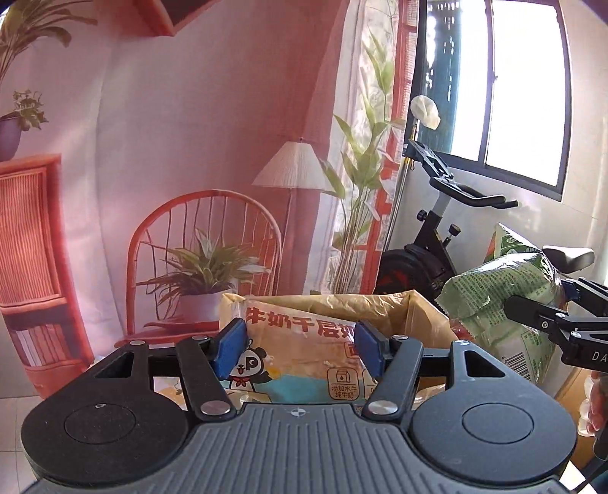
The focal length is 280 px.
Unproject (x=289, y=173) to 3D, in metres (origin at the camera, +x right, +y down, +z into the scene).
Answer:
(-0.020, -0.212, 0.696)

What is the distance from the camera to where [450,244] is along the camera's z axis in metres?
1.350

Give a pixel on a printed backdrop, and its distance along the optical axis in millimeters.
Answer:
(228, 152), 574 millimeters

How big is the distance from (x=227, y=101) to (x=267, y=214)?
29.5cm

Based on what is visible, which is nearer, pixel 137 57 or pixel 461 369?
pixel 461 369

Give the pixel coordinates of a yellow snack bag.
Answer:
[300, 334]

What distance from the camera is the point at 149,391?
0.205 feet

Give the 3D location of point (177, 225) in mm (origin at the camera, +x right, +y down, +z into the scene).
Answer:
(-256, -69, 565)

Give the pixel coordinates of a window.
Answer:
(524, 95)

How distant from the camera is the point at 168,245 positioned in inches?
22.33

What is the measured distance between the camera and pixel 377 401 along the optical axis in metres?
0.063

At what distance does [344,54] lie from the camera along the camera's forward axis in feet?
2.115

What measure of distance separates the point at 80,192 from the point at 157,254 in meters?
0.217

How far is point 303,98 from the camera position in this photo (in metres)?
0.628

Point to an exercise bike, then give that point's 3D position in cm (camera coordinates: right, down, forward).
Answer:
[437,247], at (61.5, -4.6, 114.6)

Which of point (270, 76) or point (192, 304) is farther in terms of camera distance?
point (192, 304)

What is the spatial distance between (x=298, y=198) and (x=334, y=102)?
11.50 inches

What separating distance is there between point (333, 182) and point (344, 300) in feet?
1.584

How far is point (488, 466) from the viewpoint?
34 mm

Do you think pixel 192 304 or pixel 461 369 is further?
pixel 192 304

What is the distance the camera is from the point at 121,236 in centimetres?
49.3
